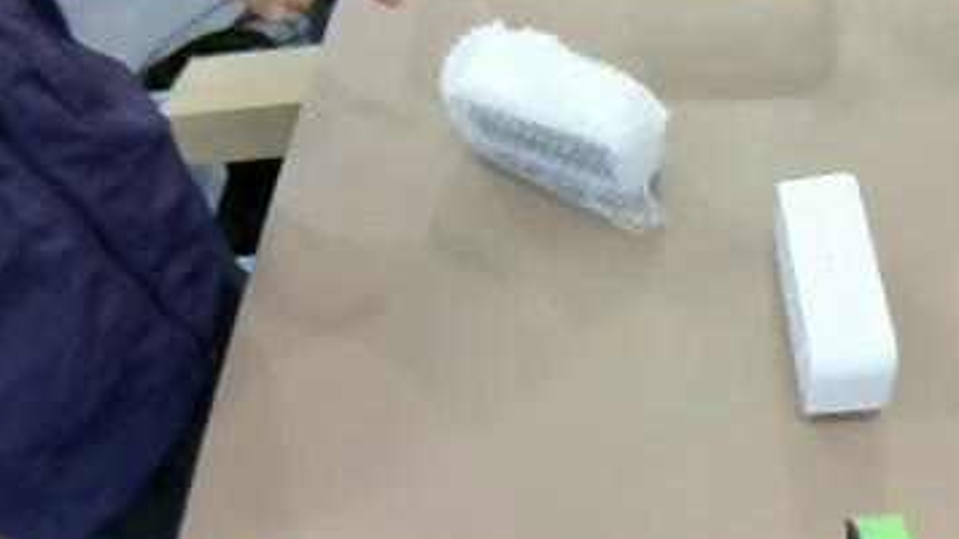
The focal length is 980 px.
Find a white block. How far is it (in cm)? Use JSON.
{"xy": [831, 273], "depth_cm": 52.6}
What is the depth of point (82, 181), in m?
0.58
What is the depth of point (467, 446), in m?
0.57
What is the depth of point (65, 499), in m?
0.62
